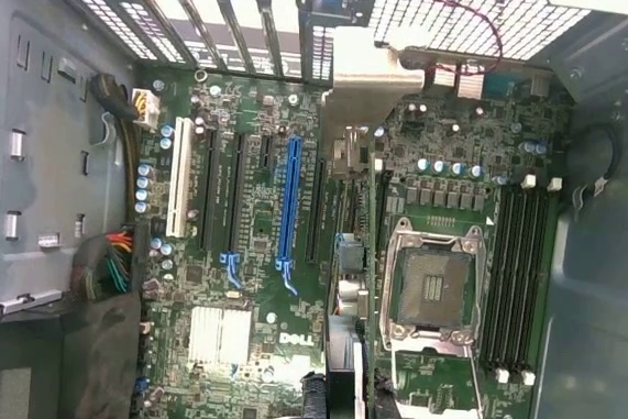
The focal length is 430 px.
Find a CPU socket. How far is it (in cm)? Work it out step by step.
Position in the image: (433, 271)
Opposite edges: (427, 347), (437, 235)
Span in pixels = sqrt((437 - 427)^2 + (347 - 235)^2) = 112 px
Physical span ≈ 8.6 cm
Distance = focal length * physical span / span in pixels = 430 * 8.6 / 112 = 33.0 cm
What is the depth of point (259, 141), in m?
0.323
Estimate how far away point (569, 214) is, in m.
0.325
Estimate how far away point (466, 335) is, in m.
0.334
